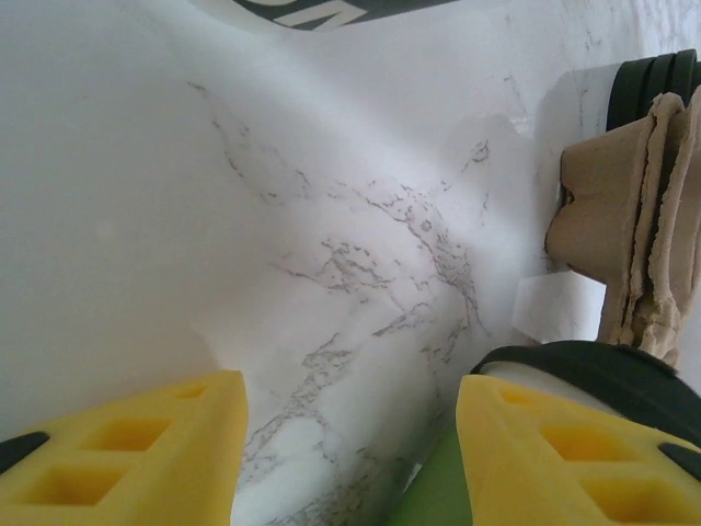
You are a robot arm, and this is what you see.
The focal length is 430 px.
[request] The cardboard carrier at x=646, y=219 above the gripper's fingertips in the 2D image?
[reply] yes
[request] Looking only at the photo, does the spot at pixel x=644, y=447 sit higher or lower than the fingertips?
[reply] lower
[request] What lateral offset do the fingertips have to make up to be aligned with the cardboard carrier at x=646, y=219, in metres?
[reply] 0.119 m right
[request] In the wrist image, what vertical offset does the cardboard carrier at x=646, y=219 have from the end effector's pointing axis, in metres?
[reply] 0.002 m up
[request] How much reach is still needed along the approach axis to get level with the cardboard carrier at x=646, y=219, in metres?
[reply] 0.093 m
